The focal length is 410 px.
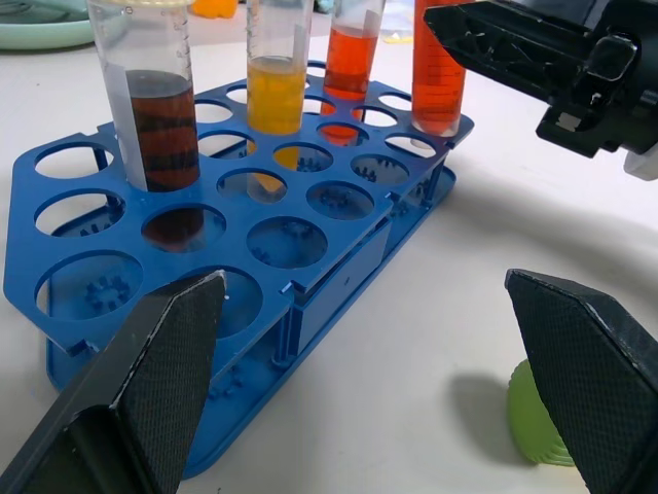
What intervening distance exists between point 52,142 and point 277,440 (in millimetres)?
151

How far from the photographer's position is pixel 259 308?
12.7cm

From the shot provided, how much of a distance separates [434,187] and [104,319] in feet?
0.630

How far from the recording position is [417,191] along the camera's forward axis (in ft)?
0.792

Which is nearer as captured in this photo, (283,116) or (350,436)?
(350,436)

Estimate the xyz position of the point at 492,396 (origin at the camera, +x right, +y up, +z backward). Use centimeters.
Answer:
(6.3, -5.7, -15.5)

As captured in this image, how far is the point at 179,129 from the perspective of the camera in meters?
0.148

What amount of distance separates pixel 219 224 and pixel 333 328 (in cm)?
6.4

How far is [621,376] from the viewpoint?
62 millimetres

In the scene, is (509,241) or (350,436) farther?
(509,241)

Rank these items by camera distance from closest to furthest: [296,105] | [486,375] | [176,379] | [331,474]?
[176,379] → [331,474] → [486,375] → [296,105]

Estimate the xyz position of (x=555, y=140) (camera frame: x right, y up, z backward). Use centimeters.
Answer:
(10.9, 5.2, -19.4)

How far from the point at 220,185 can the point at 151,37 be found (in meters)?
0.062

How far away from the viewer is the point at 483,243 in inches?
9.11

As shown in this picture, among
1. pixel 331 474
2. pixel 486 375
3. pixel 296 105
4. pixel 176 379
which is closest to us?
pixel 176 379

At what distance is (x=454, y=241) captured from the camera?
0.751 ft

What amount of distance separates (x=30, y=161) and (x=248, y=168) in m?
0.087

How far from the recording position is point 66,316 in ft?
0.463

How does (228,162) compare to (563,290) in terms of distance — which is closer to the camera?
(563,290)

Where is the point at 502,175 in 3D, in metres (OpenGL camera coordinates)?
(0.127, 0.053, -0.296)

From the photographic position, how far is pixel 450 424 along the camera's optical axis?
145 mm

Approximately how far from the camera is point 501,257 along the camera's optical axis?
8.79 inches

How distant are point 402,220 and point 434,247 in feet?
0.078
